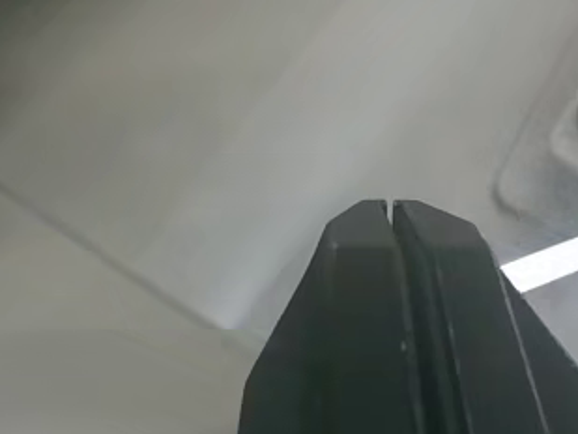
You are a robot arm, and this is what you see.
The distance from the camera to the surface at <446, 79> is 15.1 cm.
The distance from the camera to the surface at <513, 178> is 13.5 cm.
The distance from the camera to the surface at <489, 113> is 14.5 cm.
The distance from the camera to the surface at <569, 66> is 15.0 cm.
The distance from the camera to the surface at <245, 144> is 14.4 cm.
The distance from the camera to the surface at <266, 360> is 6.9 cm.
